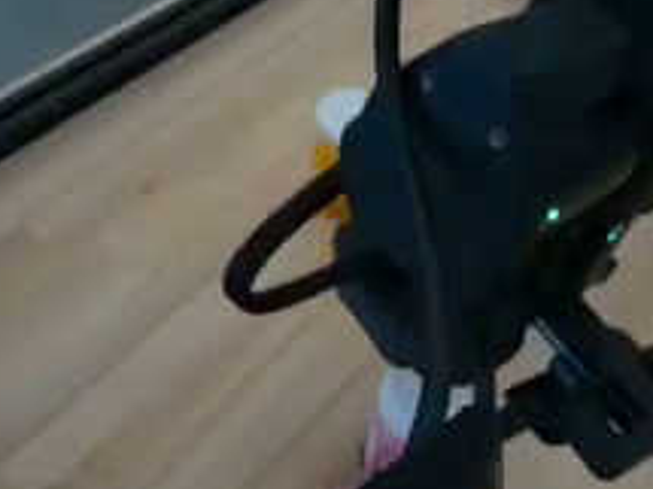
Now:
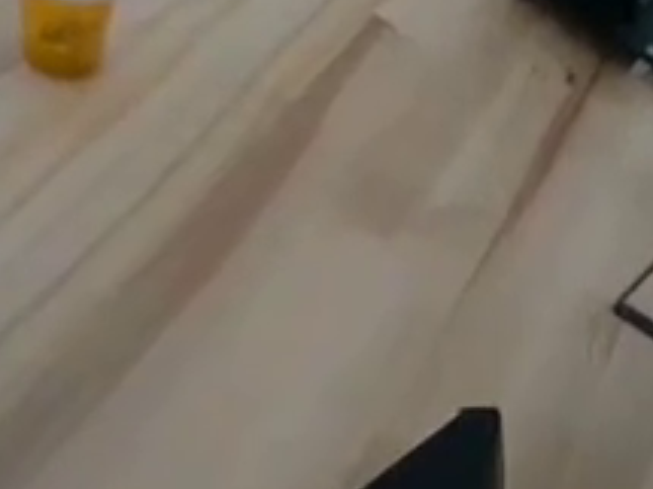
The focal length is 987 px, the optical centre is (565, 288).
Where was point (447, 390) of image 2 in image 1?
out of view
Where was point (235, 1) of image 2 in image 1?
hidden
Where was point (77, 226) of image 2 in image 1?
[351, 349]
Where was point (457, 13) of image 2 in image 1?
out of view
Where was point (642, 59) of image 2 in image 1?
out of view
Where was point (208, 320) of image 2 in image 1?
hidden
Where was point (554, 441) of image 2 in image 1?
out of view
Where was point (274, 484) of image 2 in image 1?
out of view
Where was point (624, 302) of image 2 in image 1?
out of view
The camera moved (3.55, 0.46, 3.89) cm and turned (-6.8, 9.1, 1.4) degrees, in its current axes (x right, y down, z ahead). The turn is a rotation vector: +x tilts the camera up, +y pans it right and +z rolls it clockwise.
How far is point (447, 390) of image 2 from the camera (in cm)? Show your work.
Match in image 1: out of view, so can't triangulate
Depth ≈ 51.8 cm
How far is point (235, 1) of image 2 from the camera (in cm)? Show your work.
Match in image 1: hidden, so can't triangulate
Depth ≈ 59.5 cm
